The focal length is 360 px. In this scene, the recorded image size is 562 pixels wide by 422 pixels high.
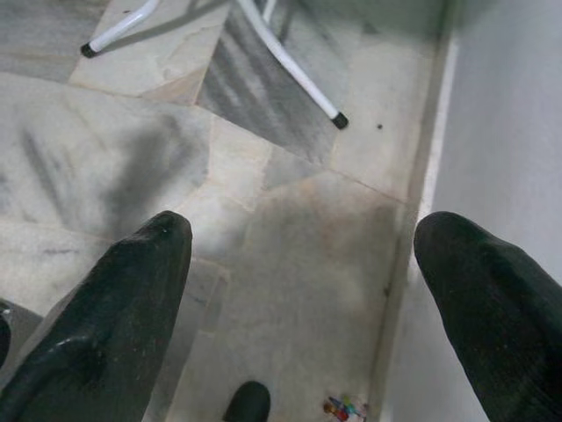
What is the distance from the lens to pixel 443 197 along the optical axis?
0.598 m

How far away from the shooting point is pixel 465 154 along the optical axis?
55.3 cm

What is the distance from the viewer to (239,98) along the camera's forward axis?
31.16 inches

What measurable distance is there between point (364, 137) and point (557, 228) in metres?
0.496

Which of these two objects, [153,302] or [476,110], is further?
[476,110]

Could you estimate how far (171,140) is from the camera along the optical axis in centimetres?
76.4

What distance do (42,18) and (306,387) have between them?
1023 millimetres

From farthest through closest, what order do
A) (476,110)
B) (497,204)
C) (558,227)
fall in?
(476,110) → (497,204) → (558,227)

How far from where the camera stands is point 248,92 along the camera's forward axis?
0.796 m

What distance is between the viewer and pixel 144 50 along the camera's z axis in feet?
2.725

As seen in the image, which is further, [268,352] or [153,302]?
[268,352]

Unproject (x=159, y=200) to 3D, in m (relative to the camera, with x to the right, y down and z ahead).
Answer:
(-0.243, -0.014, 0.725)

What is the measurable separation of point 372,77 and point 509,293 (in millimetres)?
835

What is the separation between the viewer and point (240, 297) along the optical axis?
67.8cm

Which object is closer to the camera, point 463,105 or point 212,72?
point 463,105

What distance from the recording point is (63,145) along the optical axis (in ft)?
2.504

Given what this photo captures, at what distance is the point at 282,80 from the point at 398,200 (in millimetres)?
368

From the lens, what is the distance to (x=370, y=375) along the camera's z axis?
64.3cm

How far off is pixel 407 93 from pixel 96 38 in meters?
0.712

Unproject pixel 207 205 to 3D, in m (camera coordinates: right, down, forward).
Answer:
(-0.145, -0.005, 0.723)

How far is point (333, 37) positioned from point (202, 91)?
0.337m

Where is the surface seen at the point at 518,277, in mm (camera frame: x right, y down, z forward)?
(44, 13, 65)

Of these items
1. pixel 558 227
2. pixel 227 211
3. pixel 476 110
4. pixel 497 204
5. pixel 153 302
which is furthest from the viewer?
pixel 227 211
